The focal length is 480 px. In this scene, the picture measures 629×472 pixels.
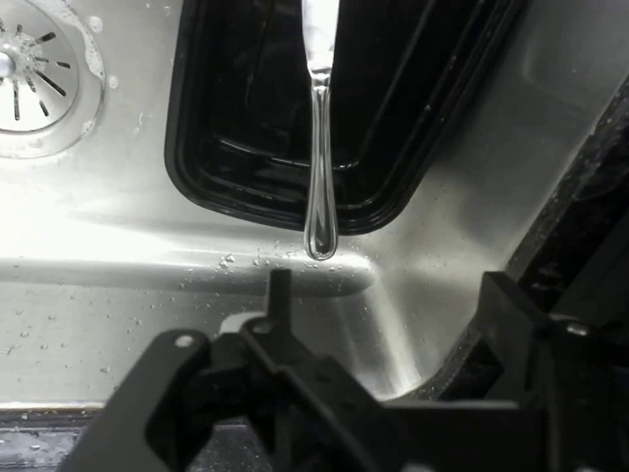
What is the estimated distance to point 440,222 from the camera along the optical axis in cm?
31.5

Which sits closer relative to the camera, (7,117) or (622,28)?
(622,28)

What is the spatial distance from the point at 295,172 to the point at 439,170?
0.093 metres

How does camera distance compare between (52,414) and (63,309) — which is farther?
(63,309)

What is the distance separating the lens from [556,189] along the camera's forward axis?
0.214 metres

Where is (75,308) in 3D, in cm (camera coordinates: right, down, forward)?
(-15.5, 4.7, 30.8)

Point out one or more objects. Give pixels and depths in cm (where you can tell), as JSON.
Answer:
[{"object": "black bowl", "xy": [251, 86], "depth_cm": 29.1}, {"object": "silver butter knife", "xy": [322, 151]}]

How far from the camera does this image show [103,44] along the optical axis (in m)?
0.277

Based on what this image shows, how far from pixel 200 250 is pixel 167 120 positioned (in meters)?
0.103

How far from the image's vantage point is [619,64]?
19.1 centimetres

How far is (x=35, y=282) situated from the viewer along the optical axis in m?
0.316

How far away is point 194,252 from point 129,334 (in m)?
0.075

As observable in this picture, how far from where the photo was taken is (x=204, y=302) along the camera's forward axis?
0.342 m

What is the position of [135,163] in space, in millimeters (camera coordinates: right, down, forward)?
(-119, -48, 317)

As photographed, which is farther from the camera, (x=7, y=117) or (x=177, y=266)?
(x=177, y=266)

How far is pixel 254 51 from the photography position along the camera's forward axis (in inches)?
10.96

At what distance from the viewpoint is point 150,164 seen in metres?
0.319
